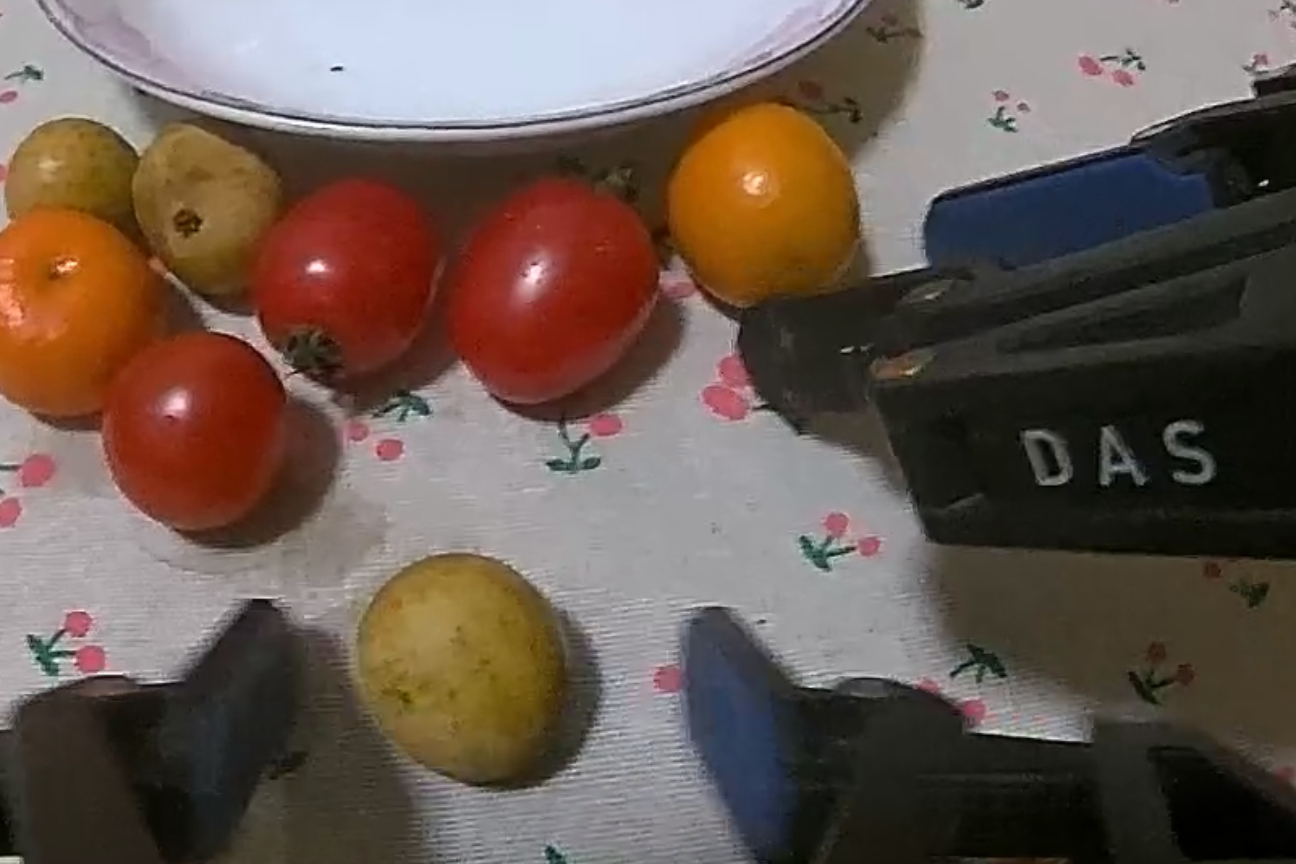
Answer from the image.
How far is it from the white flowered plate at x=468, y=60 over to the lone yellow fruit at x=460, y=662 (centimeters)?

13.0 cm

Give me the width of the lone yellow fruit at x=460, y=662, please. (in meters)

0.028 m

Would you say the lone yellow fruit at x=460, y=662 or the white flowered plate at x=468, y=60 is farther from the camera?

the white flowered plate

